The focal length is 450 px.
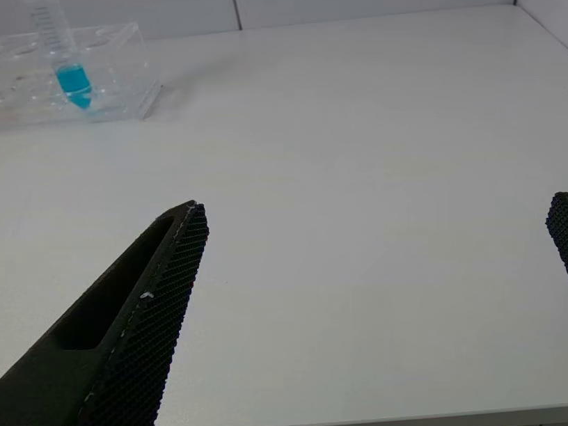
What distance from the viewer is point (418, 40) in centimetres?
60.3

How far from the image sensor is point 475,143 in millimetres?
404

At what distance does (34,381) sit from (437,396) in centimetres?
21.4

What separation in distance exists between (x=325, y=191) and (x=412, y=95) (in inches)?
7.33

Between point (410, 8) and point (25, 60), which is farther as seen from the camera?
point (410, 8)

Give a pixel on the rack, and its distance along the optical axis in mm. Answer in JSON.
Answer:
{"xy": [26, 77], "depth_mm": 531}

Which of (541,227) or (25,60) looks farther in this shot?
(25,60)

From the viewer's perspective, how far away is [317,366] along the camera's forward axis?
26.2cm

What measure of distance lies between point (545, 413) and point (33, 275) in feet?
1.167

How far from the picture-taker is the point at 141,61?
53.8 cm

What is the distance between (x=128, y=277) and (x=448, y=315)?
22.2 cm

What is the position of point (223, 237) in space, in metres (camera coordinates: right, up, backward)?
(-0.045, -0.019, -0.358)

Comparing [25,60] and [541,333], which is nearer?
[541,333]

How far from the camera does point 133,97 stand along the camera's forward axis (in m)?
0.534

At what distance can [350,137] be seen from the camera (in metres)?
0.440

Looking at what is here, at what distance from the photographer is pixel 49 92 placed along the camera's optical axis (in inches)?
21.00

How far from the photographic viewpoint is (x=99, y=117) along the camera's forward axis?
0.538 m

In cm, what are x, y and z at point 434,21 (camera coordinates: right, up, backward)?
(22.2, 28.1, -65.0)

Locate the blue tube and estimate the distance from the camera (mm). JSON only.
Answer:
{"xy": [60, 49], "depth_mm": 503}
